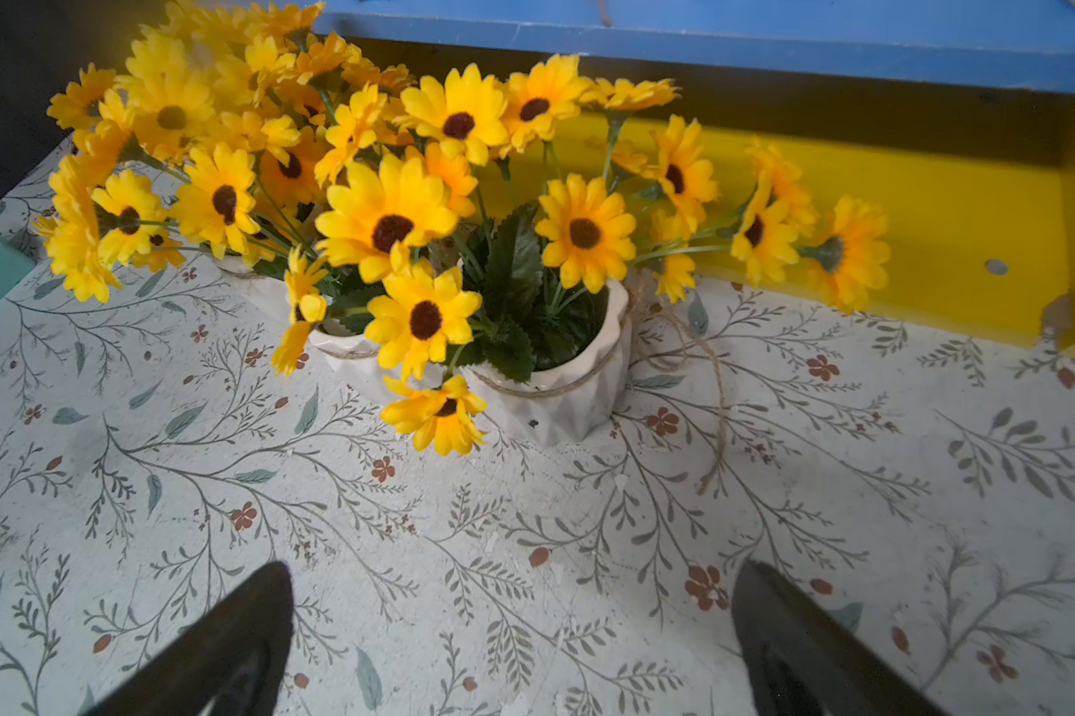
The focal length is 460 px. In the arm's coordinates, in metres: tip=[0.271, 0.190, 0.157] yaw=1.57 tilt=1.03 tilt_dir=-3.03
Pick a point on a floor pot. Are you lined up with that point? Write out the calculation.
Floor pot: pixel (552, 398)
Spot straight below the gripper: (578, 615)
Offset right in the picture: about -0.002 m
Offset up in the picture: about 0.076 m
Picture right, in the arm's axes = (cos(yaw), sin(yaw)) = (cos(1.57), sin(1.57)) = (0.001, 1.000)
Picture up, in the arm's axes = (-sin(yaw), cos(yaw)) = (-1.000, 0.001)
Move = offset right * picture right + offset up * picture up = -0.002 * (0.001, 1.000) + 0.076 * (-1.000, 0.001) = (-0.076, -0.002) m
New position = tip + move = (0.271, 0.190) + (-0.076, -0.002) = (0.195, 0.188) m
Length of the move = sqrt((-0.076)^2 + (-0.002)^2) = 0.076 m
Lined up (within 0.02 m)? 0.076 >= 0.02, so no
